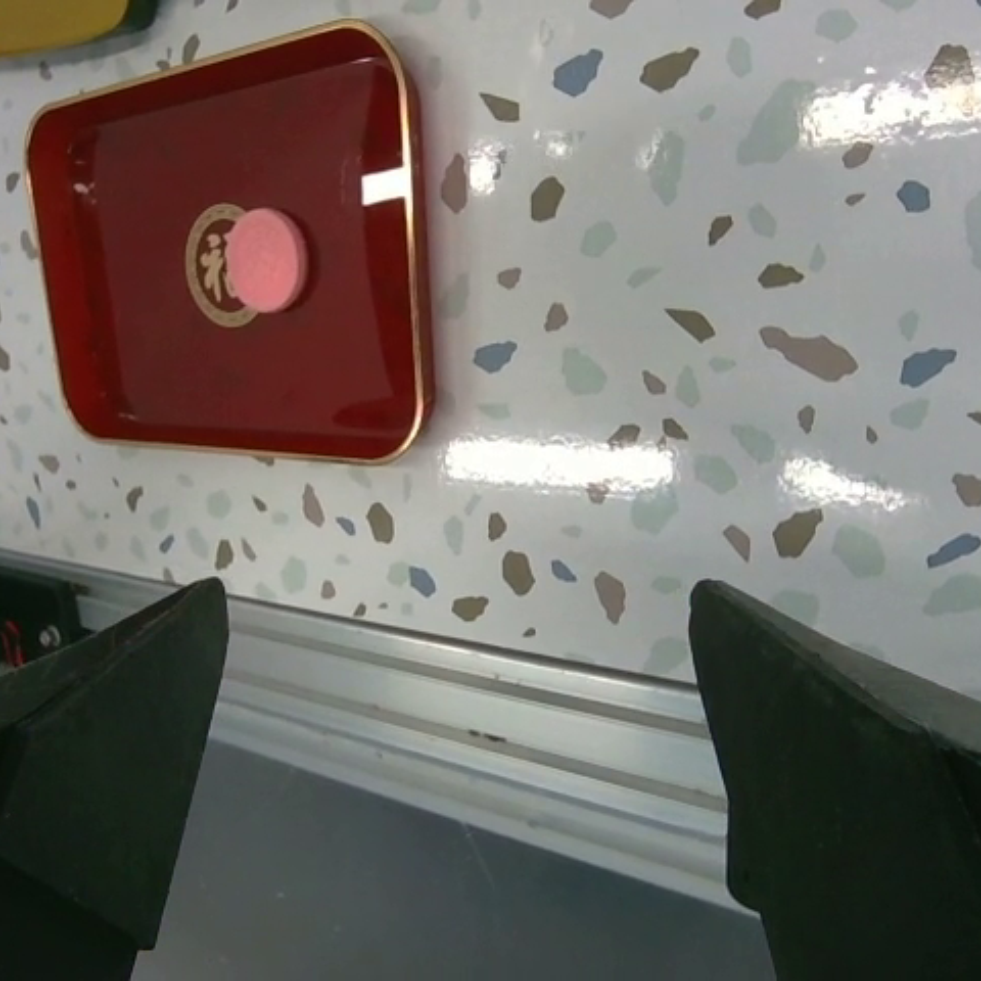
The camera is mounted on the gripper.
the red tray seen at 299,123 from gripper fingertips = 0.264 meters.
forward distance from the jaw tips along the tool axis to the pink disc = 0.228 meters.
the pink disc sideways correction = 0.086 meters to the left.
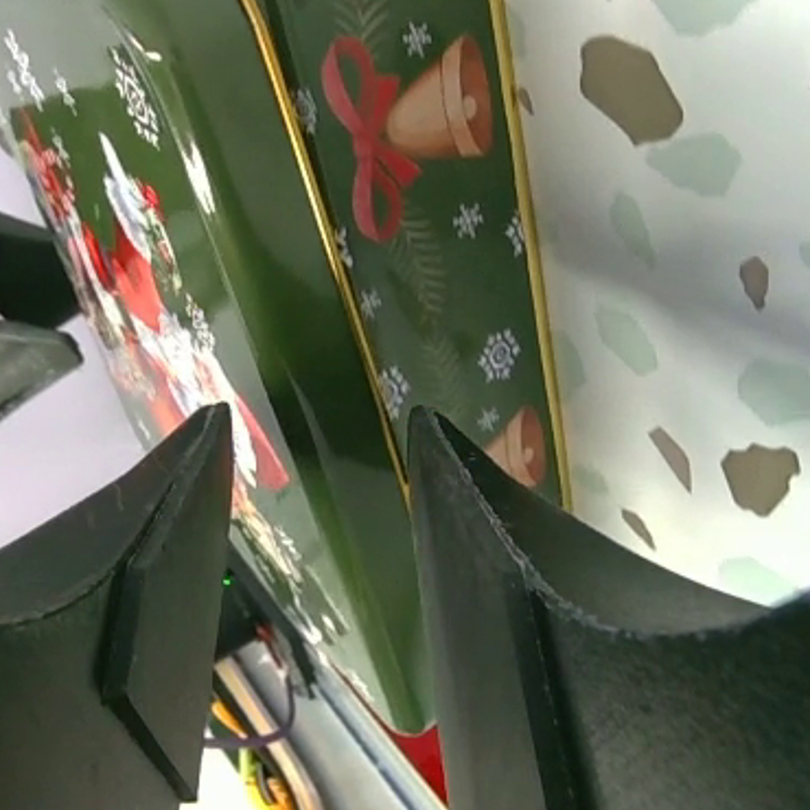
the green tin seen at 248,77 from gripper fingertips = 0.059 meters.
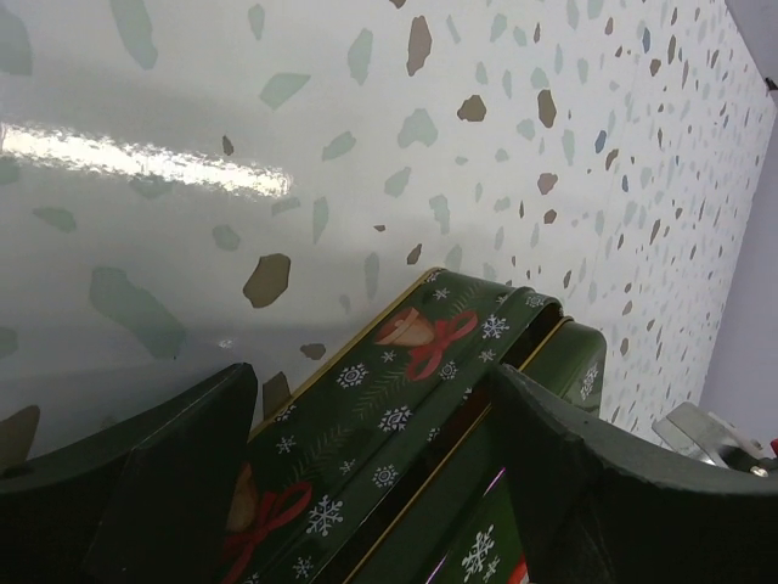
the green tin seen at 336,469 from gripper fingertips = 0.030 meters.
